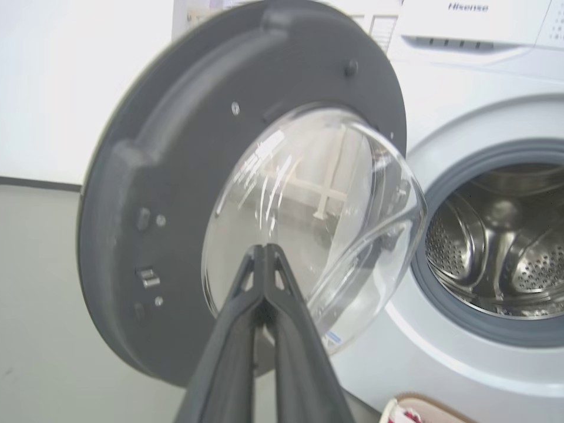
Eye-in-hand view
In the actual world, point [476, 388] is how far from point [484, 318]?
Approximately 14.5 centimeters

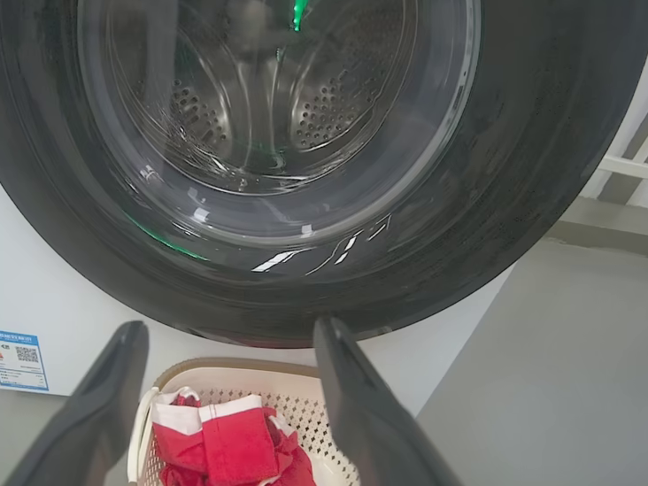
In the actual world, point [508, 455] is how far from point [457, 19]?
Approximately 65.8 centimeters

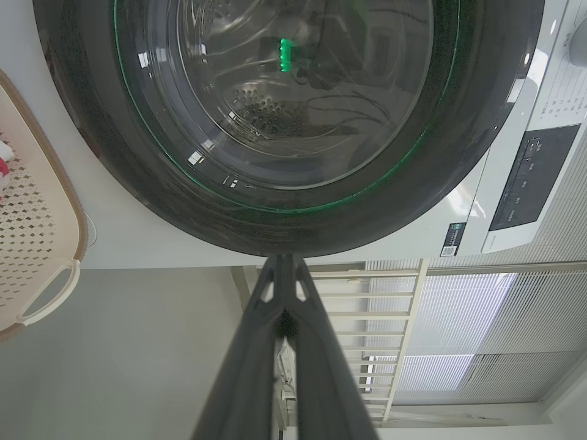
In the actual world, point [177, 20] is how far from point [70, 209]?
Approximately 31.7 centimeters

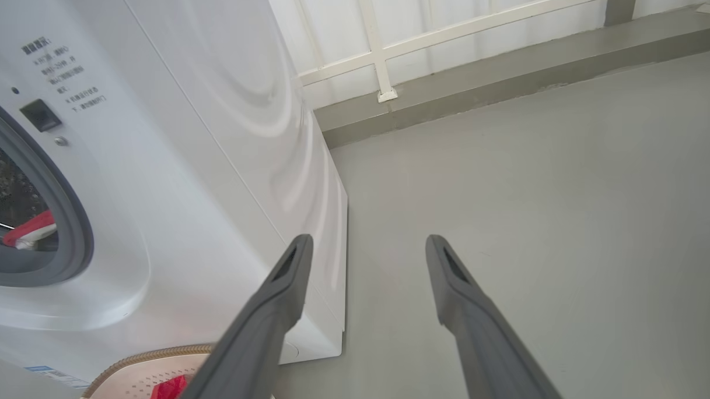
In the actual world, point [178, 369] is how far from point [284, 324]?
Approximately 50.0 centimeters

